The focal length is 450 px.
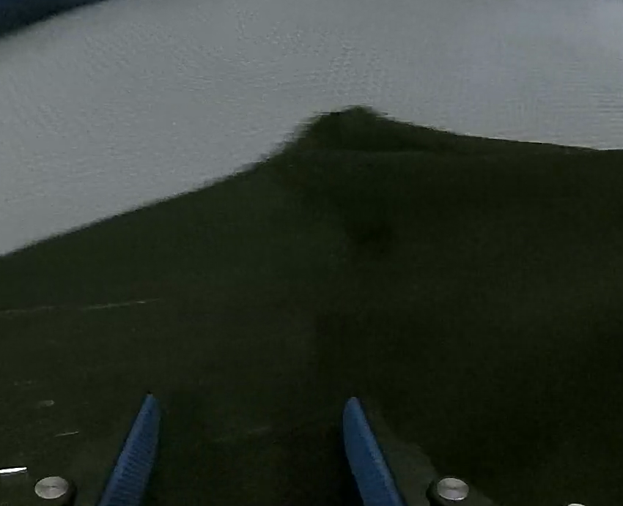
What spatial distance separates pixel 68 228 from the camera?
206mm

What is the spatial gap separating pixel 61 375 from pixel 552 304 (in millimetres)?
188

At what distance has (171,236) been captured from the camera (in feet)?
0.58

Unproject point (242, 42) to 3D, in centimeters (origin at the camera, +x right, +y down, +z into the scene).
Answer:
(-4.4, -14.9, 29.1)

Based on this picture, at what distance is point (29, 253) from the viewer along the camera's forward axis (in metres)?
0.17

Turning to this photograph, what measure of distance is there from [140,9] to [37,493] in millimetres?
391

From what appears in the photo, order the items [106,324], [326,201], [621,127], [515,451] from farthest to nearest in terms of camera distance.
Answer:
[621,127] > [326,201] > [106,324] > [515,451]

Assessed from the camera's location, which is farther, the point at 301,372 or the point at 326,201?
the point at 326,201

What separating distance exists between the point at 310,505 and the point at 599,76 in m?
0.34

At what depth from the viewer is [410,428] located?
0.14 meters

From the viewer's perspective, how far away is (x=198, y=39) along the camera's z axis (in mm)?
297

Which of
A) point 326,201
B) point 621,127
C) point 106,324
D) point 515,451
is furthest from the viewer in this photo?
point 621,127

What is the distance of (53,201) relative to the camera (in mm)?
217

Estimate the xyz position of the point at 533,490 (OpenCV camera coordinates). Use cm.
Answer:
(7.6, 7.6, 12.2)

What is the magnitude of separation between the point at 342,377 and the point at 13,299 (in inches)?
5.29

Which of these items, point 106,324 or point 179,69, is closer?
point 106,324

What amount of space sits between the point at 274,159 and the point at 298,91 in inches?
3.37

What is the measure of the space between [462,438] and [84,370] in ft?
0.43

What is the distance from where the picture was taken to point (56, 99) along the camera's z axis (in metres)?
0.27

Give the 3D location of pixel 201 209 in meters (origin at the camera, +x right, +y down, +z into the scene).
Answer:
(-0.044, -0.018, 0.181)

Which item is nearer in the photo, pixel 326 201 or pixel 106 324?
pixel 106 324

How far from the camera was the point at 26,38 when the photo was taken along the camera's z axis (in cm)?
33.6

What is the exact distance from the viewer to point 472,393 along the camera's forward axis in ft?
0.46
